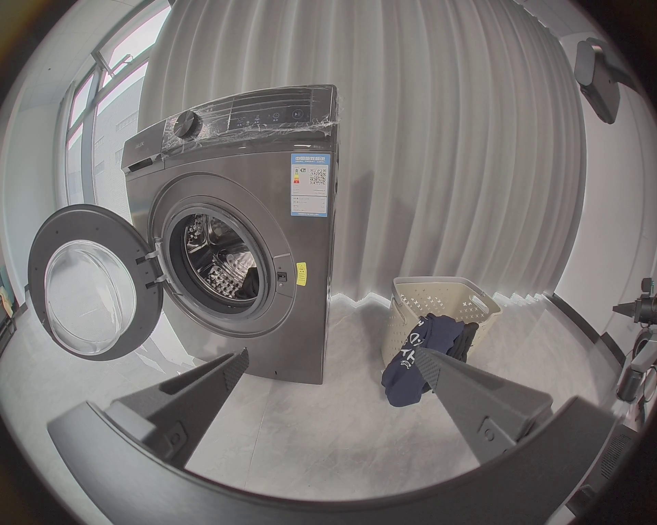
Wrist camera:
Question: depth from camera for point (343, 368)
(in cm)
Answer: I'd estimate 64.4 cm.

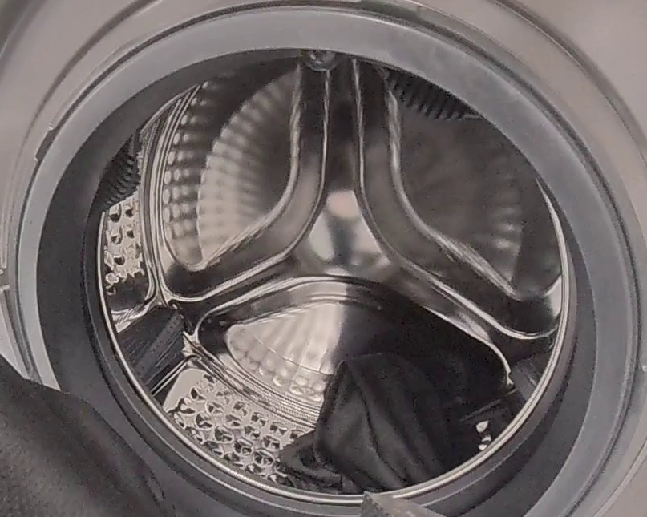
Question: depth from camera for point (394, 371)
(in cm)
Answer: I'd estimate 40.0 cm.

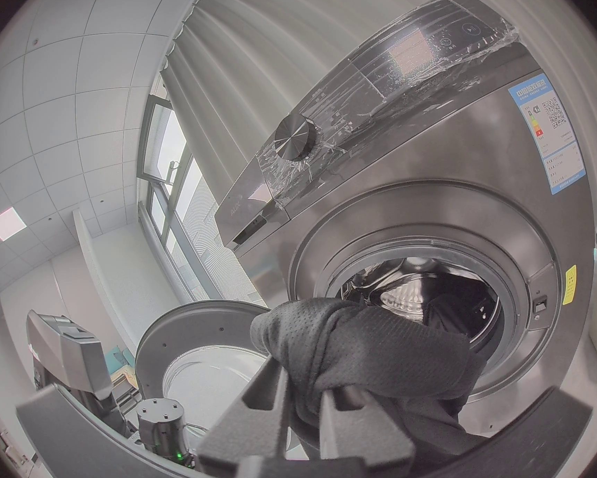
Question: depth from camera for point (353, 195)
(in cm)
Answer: I'd estimate 20.2 cm.

